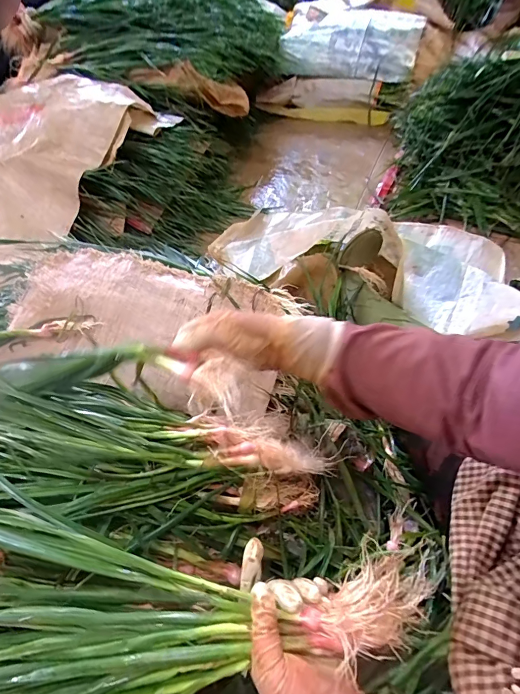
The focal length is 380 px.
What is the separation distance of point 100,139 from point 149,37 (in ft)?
1.417

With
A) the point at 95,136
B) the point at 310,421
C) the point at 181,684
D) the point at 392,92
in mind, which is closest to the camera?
the point at 181,684

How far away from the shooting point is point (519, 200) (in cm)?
108.7

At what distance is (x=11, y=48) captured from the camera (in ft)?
4.595

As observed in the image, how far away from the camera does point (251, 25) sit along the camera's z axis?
4.390 feet

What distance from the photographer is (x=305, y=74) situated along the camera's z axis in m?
1.531

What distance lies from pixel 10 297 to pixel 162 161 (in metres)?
0.590

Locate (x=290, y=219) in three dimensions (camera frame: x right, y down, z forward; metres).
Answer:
(0.084, -0.364, 1.159)

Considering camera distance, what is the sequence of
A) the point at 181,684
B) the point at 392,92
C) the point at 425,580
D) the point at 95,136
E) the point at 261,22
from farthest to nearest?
the point at 392,92 → the point at 261,22 → the point at 95,136 → the point at 425,580 → the point at 181,684

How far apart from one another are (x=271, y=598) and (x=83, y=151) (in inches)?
43.22

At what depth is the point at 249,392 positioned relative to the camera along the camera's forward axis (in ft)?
1.809

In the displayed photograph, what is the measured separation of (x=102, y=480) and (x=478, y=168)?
128.3 cm

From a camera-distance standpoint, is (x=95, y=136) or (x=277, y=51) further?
(x=277, y=51)

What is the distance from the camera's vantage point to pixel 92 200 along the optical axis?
1001mm

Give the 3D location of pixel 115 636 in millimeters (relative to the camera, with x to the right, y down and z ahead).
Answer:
(-118, 237, 289)

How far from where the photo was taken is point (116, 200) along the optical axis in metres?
1.030

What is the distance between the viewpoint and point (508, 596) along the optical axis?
294 mm

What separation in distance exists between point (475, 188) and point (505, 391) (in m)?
1.050

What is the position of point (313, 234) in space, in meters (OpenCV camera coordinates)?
(0.104, -0.218, 0.785)

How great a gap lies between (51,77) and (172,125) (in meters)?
0.503

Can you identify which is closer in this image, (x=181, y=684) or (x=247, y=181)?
(x=181, y=684)

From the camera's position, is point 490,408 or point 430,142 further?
point 430,142

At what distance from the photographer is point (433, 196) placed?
3.896 feet
